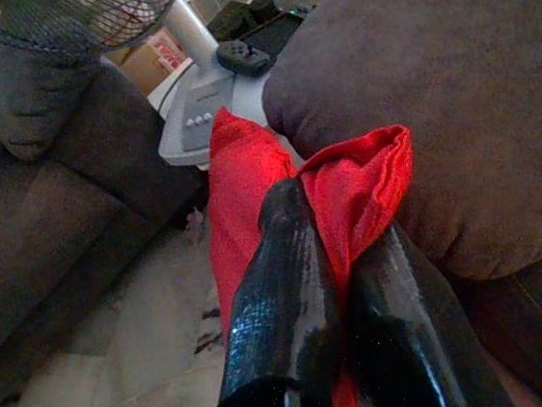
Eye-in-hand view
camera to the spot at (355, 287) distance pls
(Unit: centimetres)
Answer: 6.1 centimetres
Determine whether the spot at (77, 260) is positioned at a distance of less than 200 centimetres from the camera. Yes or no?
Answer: yes
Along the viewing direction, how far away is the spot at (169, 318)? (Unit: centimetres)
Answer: 99.9 centimetres
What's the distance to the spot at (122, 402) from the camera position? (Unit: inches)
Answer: 37.0 inches
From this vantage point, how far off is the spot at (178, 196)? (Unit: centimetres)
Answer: 98.3 centimetres
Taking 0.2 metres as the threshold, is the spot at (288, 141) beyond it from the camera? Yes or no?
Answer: yes
